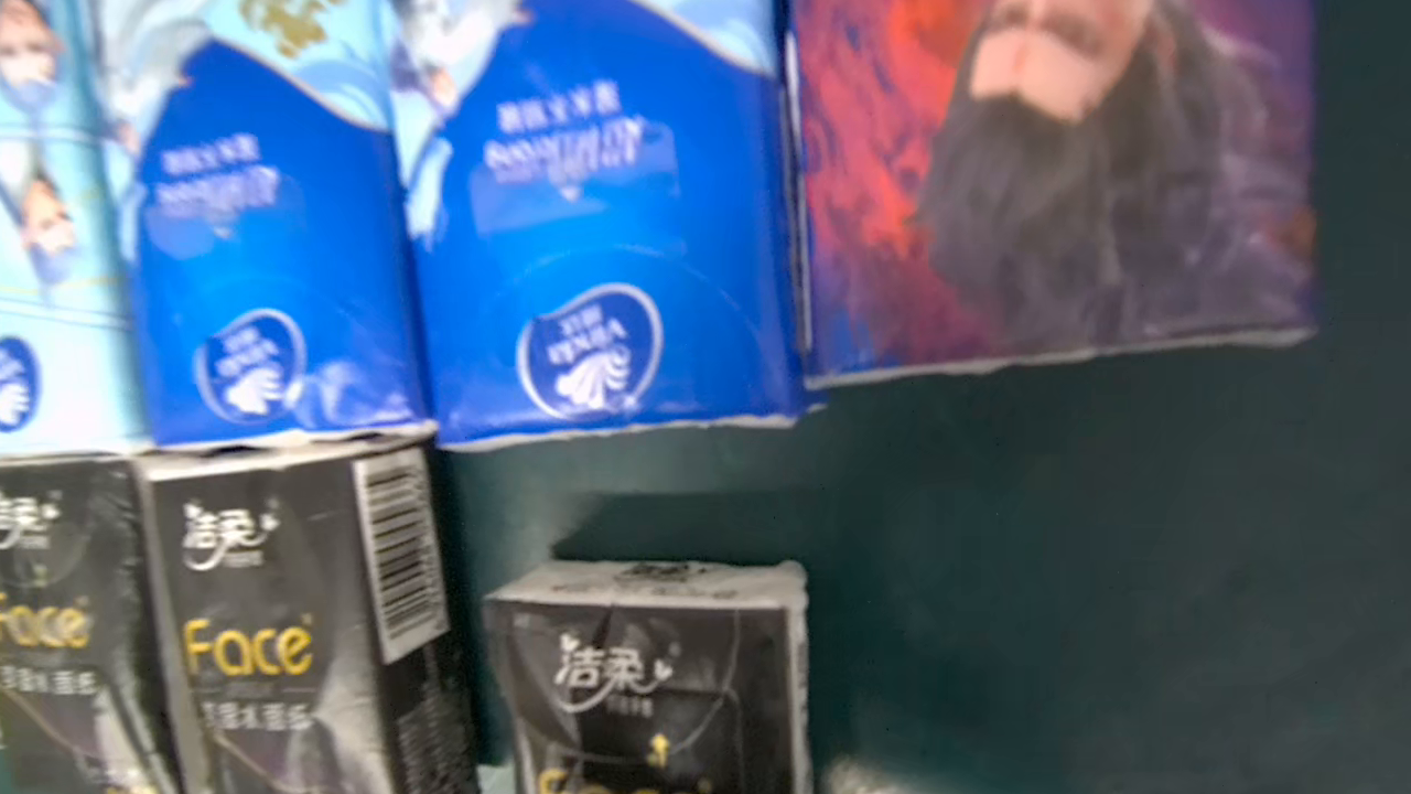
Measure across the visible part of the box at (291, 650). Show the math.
Real size ≈ 4.6 cm
Endpoints: (179, 665), (450, 630)
Size in the image = sqrt((450 - 179)^2 + (665 - 630)^2) = 273 px
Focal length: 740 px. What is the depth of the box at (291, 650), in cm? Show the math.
Distance = focal length * real size / size in the image = 740 * 4.6 / 273 = 12.5 cm
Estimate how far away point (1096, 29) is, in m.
0.08
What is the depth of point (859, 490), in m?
0.12
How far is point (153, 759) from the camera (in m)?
0.13
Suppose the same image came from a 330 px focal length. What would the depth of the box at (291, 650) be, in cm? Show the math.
Distance = focal length * real size / size in the image = 330 * 4.6 / 273 = 5.6 cm
